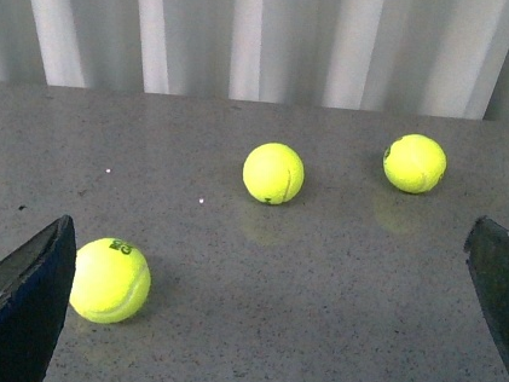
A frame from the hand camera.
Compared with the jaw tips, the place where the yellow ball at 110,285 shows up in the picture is lower.
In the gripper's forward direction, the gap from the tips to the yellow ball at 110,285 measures 18.0 centimetres.
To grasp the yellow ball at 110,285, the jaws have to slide left.
